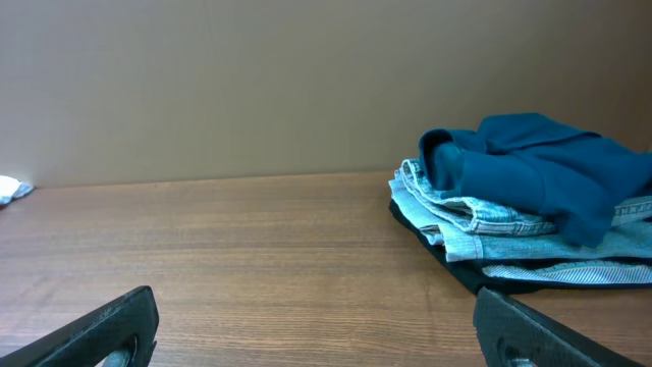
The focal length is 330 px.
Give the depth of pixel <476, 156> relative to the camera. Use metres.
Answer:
0.343 metres.
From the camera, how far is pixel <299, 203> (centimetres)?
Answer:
54.3 centimetres.
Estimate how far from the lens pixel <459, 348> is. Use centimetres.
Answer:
28.6 centimetres.
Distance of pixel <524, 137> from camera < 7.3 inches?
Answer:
No.
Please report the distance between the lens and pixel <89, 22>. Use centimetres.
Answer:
52.9 centimetres.
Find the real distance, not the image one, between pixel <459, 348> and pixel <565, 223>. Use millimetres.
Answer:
154 millimetres.
